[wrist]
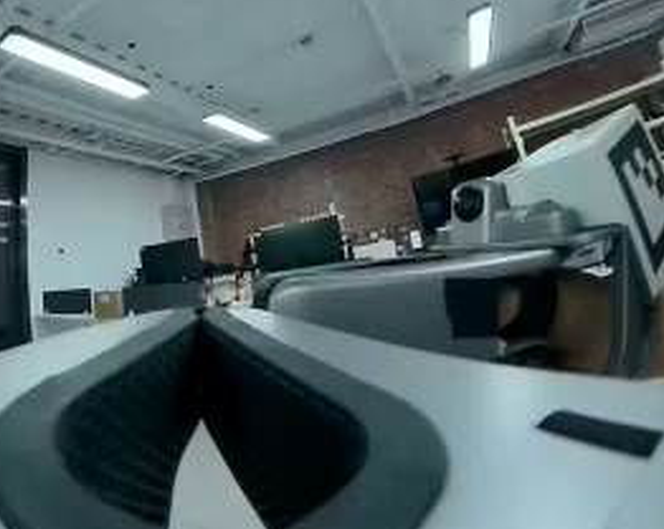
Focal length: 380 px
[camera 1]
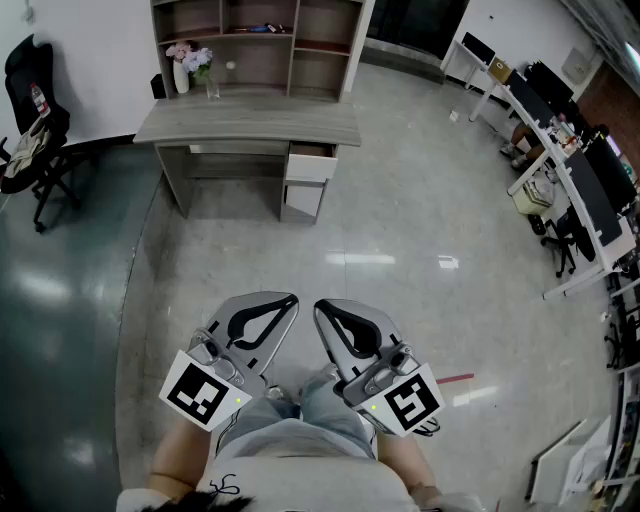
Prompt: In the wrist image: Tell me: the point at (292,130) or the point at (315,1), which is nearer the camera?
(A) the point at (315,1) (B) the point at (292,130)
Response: (A) the point at (315,1)

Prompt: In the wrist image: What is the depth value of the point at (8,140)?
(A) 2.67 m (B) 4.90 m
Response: (A) 2.67 m

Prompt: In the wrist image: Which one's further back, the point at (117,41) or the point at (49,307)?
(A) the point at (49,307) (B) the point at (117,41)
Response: (A) the point at (49,307)

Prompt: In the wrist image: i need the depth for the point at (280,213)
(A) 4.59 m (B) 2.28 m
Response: (A) 4.59 m

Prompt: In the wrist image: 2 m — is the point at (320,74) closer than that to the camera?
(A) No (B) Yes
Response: (A) No

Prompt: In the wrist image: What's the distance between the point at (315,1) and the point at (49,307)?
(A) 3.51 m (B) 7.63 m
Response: (A) 3.51 m

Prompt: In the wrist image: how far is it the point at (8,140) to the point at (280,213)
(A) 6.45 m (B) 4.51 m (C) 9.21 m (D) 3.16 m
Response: (D) 3.16 m

